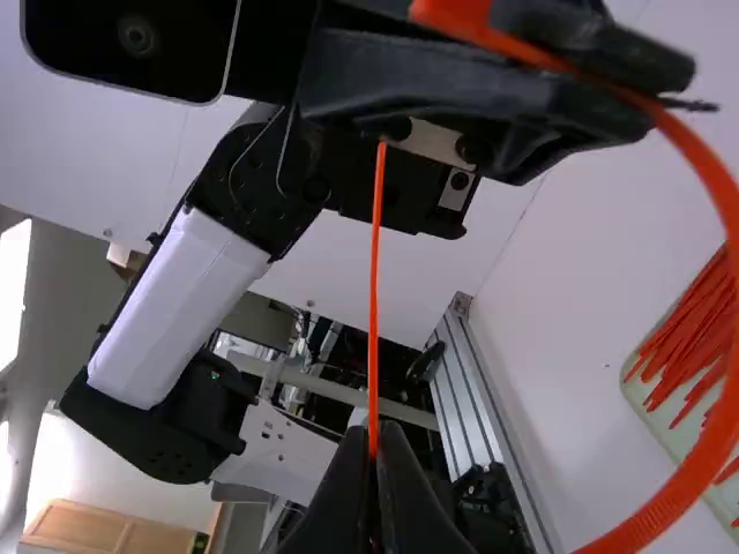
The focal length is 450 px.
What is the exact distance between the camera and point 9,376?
3.280m

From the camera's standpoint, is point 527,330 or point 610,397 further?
point 527,330

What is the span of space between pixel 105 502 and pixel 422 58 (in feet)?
14.958

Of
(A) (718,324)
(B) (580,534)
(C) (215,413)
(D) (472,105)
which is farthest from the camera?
(B) (580,534)

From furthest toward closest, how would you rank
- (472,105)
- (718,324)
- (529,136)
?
(718,324), (529,136), (472,105)

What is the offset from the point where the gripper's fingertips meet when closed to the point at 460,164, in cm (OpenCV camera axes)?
(2.3, -6.7, 2.8)

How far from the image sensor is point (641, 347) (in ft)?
1.551

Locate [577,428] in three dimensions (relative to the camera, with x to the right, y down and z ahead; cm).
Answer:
(24.2, 17.1, 52.6)

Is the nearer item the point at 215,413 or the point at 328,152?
the point at 328,152

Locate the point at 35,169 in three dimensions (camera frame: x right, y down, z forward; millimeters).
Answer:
(-563, -190, 751)

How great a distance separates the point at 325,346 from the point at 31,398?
290.9 cm

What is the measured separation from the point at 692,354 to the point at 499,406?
11.78 inches

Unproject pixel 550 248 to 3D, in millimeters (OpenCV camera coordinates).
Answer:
(281, -53, 709)

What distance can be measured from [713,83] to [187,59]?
619mm

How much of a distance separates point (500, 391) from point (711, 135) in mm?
427

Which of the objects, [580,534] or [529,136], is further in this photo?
[580,534]

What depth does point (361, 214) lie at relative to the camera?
0.140m

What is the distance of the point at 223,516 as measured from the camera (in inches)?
112.97

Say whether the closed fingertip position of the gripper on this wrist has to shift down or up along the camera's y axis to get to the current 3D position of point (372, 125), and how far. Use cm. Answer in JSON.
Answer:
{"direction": "up", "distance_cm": 7.1}

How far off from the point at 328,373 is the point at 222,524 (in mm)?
1588

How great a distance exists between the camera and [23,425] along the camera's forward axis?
11.446 feet

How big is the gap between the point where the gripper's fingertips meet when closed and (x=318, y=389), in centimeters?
124.1

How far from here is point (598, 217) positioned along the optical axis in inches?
24.48

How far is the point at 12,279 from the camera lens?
2905 millimetres

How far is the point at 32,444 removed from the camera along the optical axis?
359.7 cm

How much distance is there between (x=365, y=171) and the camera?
132mm

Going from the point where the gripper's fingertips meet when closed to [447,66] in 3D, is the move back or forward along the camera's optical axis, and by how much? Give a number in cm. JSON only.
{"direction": "back", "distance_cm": 2.5}
